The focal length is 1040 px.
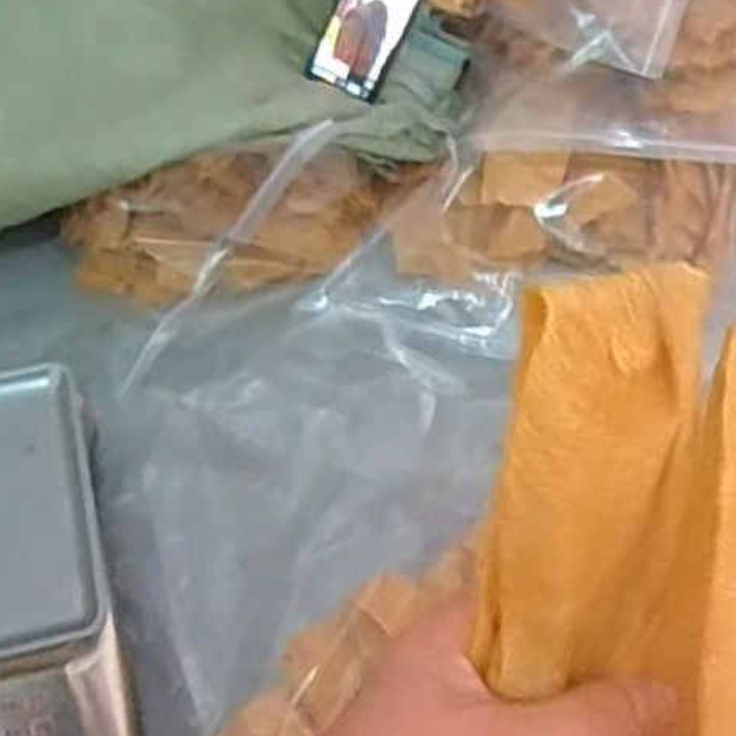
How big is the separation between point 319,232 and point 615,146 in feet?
0.959

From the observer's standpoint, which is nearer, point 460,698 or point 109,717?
point 460,698

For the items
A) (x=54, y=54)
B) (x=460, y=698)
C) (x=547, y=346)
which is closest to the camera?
(x=547, y=346)

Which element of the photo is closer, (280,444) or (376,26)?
(280,444)

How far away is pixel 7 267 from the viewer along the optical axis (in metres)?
1.062

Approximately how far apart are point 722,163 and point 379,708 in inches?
32.11

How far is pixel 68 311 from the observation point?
102.5 centimetres

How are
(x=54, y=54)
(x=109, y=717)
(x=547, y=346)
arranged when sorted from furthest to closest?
(x=54, y=54) > (x=109, y=717) > (x=547, y=346)

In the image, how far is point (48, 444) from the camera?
84.4cm

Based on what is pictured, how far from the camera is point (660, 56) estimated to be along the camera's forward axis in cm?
94.1

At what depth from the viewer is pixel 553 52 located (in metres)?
1.008

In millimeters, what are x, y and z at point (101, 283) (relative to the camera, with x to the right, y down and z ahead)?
(-269, -86, 1030)

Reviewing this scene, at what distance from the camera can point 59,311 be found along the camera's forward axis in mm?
1028

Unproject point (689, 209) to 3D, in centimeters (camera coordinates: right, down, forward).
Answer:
(30.1, -15.0, 98.4)

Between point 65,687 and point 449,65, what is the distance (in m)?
0.660

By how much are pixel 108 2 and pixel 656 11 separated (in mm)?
511

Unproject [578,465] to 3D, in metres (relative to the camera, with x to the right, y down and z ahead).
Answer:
(0.060, 0.027, 0.299)

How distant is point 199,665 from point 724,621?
55.3 cm

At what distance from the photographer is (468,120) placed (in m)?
1.039

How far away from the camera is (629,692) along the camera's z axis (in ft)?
1.071

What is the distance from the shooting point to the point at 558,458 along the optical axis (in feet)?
0.977

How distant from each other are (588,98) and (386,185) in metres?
0.217

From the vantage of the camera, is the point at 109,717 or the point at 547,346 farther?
the point at 109,717
